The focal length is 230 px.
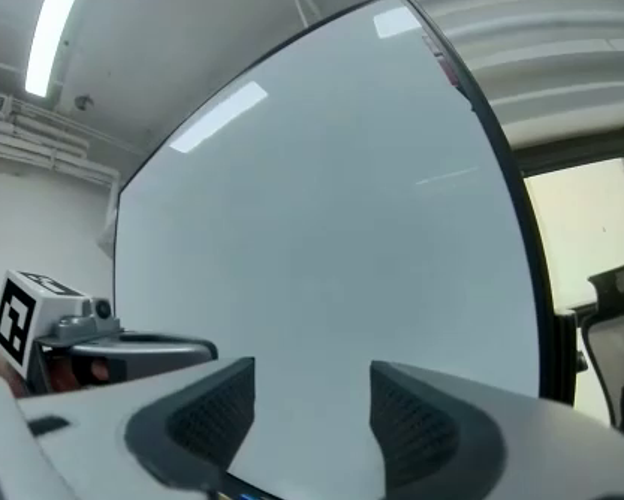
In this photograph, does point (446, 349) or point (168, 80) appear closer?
point (446, 349)

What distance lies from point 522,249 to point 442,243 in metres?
0.093

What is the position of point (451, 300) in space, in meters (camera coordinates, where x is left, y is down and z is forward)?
(-0.157, 0.057, 0.227)

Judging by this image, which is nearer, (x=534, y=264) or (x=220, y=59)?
(x=534, y=264)

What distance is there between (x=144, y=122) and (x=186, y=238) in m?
2.808

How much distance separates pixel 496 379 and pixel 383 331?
0.144m

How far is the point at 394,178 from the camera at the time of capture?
0.277 metres

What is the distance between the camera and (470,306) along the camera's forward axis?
0.706 ft

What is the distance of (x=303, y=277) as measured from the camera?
12.94 inches

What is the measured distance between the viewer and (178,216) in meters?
0.535

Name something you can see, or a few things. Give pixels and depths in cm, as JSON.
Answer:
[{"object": "bare whiteboard", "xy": [326, 262], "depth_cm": 31.2}]

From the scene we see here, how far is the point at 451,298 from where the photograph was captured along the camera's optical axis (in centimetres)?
22.7

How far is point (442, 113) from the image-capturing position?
249 millimetres

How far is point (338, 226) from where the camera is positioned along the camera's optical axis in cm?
31.1

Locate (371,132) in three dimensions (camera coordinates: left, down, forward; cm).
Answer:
(-8.5, -17.0, 29.9)

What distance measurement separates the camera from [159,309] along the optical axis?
54.9 cm

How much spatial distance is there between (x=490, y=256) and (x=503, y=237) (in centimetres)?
2.7
